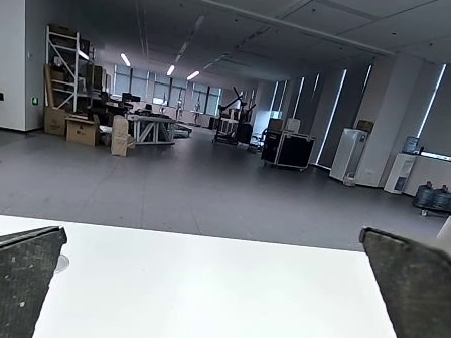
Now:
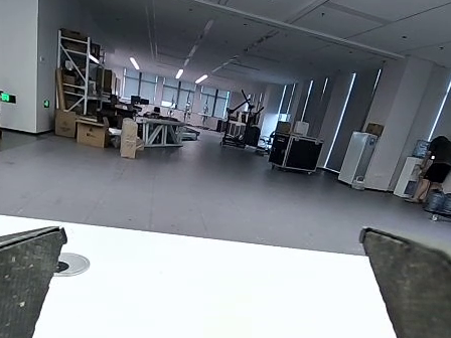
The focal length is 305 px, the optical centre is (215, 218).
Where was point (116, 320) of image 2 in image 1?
[93, 319]
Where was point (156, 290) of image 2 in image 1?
[136, 287]
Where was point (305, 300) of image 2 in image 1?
[289, 295]
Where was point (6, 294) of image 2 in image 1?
on the gripper
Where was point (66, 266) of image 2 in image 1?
hidden
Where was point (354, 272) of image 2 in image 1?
[340, 267]
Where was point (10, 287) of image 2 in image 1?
on the gripper
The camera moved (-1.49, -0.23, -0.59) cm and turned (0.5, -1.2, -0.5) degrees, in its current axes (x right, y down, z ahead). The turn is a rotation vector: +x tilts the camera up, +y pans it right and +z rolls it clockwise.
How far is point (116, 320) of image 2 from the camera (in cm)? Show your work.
Match in image 1: (93, 319)
Lens distortion: small
Without the rotation = (93, 319) rotated by (-0.5, 1.2, 0.5) degrees = (99, 320)
Disparity in x = 99 − 116 = -17 px
Pixels from centre = 99 − 215 = -116 px
Depth = (focal length × move right − pixels from centre × move ahead) / disparity = (305 × (-1.49) − (-116) × (-0.59)) / (-17) = (-454.45 − 68.44) / (-17) = -522.89 / (-17) = 30.8 cm
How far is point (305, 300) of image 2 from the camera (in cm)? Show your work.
Match in image 1: (289, 295)
Lens distortion: small
Without the rotation = (289, 295) rotated by (-0.5, 1.2, 0.5) degrees = (295, 299)
Disparity in x = 295 − 305 = -10 px
Pixels from centre = 295 − 215 = 80 px
Depth = (focal length × move right − pixels from centre × move ahead) / disparity = (305 × (-1.49) − 80 × (-0.59)) / (-10) = (-454.45 − (-47.2)) / (-10) = -407.25 / (-10) = 40.7 cm
